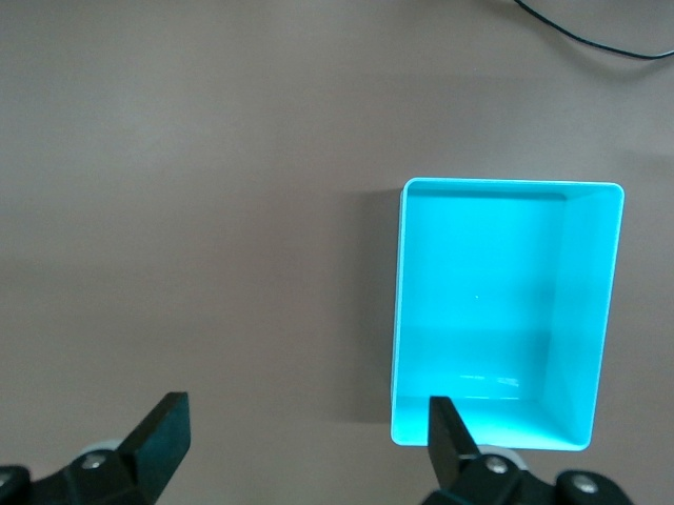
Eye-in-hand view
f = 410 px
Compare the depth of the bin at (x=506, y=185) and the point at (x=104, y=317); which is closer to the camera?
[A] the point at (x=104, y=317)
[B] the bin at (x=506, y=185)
[B]
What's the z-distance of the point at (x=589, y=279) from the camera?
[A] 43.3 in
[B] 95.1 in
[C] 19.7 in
[C]
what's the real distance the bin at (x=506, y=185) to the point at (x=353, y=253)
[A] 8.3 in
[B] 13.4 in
[A]
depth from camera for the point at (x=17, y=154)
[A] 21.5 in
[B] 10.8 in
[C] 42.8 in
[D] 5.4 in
[A]
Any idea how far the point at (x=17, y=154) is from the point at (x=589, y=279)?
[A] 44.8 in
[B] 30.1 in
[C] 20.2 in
[B]
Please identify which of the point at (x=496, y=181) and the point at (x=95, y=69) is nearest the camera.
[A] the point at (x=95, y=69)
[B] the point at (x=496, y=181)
[B]
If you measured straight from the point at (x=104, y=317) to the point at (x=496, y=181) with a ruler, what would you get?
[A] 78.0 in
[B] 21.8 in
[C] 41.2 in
[B]
